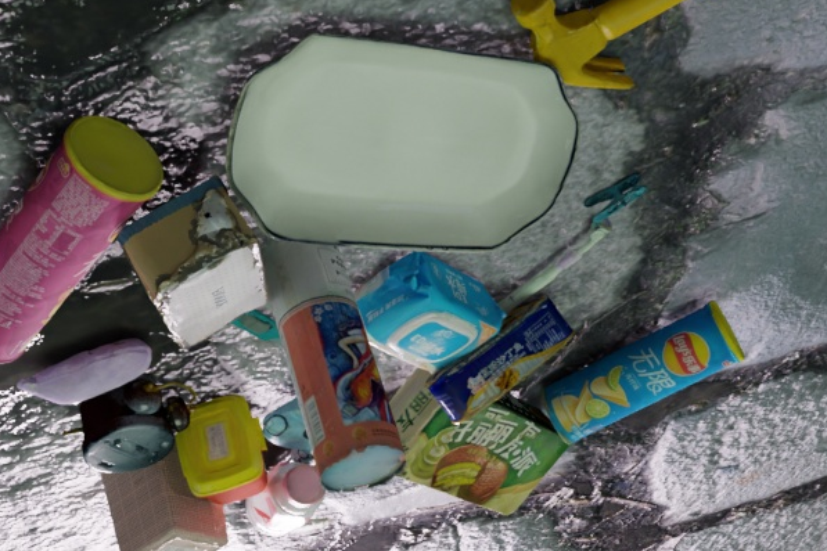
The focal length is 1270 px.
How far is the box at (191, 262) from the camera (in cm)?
94.9
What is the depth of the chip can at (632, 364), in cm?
136.1
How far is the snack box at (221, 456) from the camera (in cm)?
122.7
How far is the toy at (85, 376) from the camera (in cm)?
109.2
